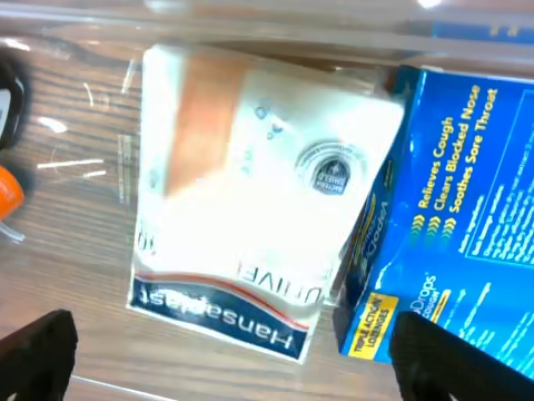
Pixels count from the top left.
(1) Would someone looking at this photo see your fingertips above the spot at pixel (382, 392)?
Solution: Yes.
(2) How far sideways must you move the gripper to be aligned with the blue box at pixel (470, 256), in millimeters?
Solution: About 81 mm right, I think.
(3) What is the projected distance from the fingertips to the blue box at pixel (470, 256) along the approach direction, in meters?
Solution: Around 0.030 m forward.
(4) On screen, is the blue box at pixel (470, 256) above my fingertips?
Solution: Yes.
